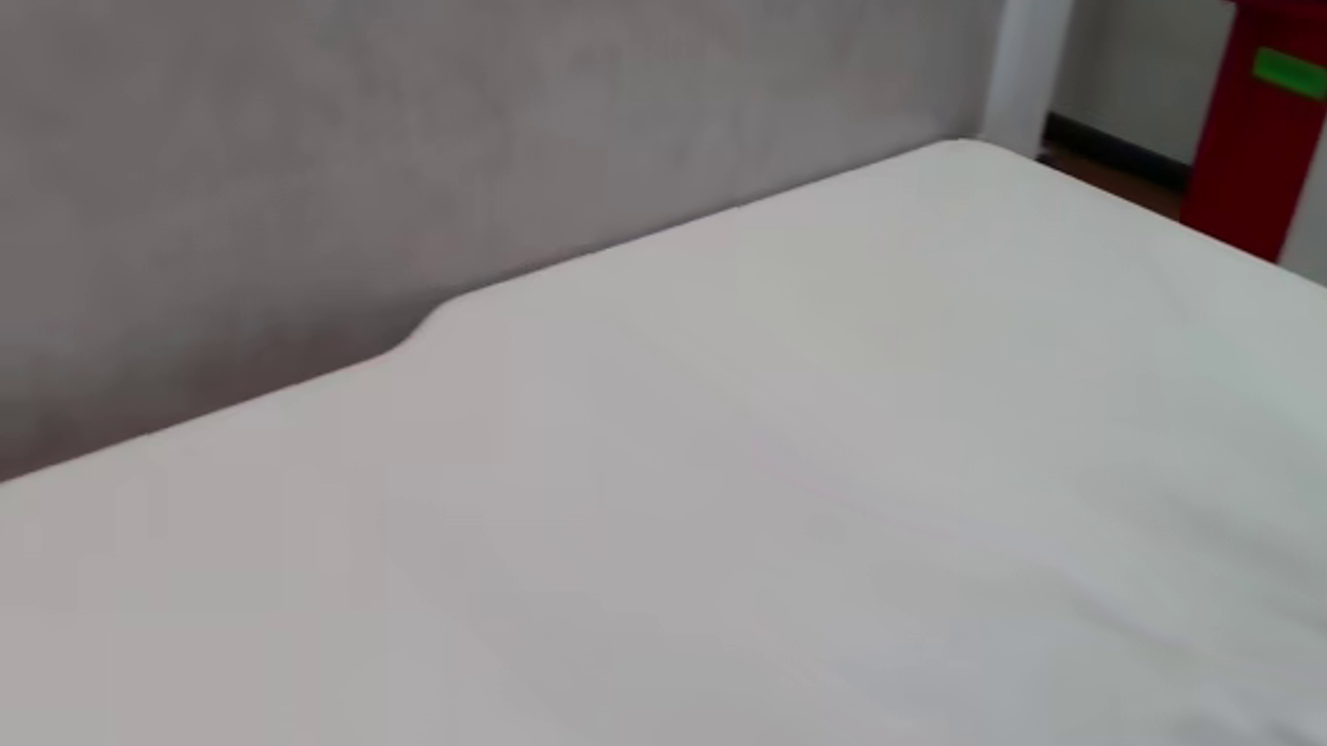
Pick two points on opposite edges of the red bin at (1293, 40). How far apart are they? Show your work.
True size ≈ 16.9 cm
Opposite edges: (1209, 112), (1318, 134)
Size in pixels = √((1318 - 1209)² + (134 - 112)²) = 111 px
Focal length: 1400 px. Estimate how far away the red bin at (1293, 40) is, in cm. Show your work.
Distance = focal length · true size / size in pixels = 1400 · 16.9 / 111 = 213.2 cm
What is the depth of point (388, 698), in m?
0.434
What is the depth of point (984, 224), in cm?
78.9
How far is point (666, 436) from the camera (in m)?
0.570
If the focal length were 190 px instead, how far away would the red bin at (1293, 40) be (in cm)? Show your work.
Distance = focal length · true size / size in pixels = 190 · 16.9 / 111 = 28.9 cm
